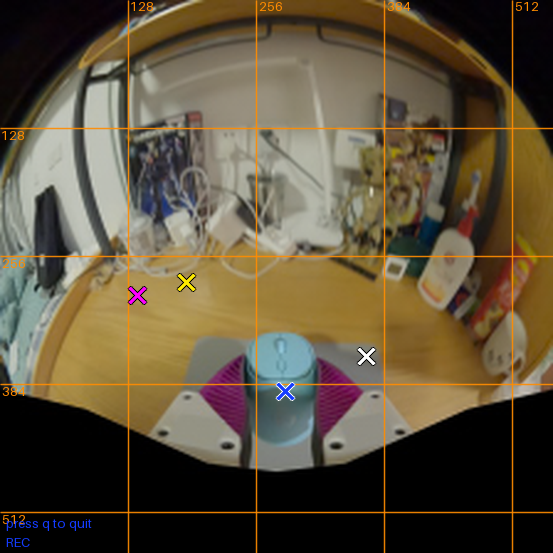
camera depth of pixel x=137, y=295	360 millimetres.
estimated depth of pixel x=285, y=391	120 millimetres.
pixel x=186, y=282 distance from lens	386 millimetres.
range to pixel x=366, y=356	271 millimetres.
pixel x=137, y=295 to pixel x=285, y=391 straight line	370 millimetres.
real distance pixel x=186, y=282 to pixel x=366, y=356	336 millimetres.
